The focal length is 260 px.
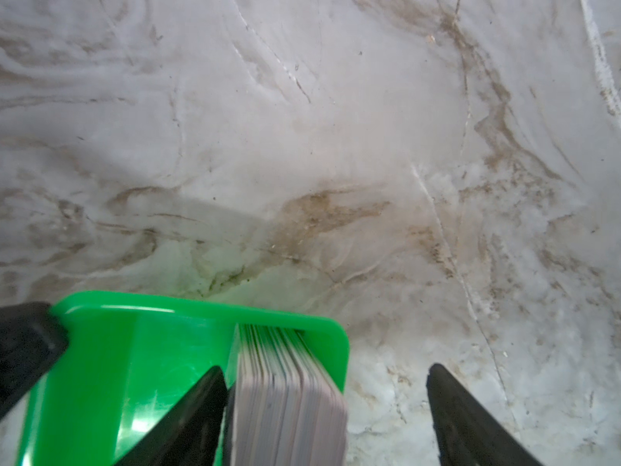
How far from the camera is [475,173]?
0.142 meters

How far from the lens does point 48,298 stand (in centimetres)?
12.8

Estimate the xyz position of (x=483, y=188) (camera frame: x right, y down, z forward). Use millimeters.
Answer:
(99, -24, 142)

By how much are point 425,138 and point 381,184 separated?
36 mm

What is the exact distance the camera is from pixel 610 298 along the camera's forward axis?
0.146 metres

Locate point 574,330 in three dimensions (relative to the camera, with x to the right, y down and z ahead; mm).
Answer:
(156, 54, 144)

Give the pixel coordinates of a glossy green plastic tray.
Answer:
[134,347]

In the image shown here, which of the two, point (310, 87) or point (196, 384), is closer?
point (196, 384)

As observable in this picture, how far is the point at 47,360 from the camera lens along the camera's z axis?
0.077 m

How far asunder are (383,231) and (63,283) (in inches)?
6.08

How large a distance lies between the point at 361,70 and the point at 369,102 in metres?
0.017

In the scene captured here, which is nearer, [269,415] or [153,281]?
[269,415]

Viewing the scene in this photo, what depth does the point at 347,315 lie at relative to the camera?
0.446 ft

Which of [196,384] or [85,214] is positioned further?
[85,214]

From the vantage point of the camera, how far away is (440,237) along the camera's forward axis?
14.0cm

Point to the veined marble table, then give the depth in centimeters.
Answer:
(405,141), 14.0 centimeters

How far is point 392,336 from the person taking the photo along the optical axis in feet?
0.450

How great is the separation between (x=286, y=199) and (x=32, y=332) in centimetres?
9.5

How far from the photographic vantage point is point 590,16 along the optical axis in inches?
5.84
